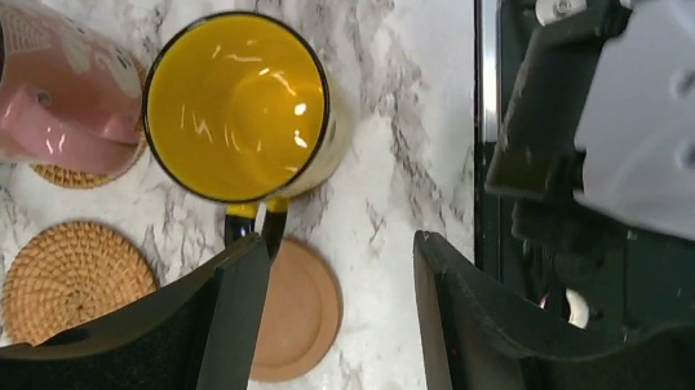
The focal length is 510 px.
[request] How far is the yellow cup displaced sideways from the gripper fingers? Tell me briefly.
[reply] It comes to 69 mm left.
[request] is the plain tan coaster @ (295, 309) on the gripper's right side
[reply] no
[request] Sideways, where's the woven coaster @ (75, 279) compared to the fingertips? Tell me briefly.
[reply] That's 180 mm left.
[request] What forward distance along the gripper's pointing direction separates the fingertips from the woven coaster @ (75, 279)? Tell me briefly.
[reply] 80 mm or so.
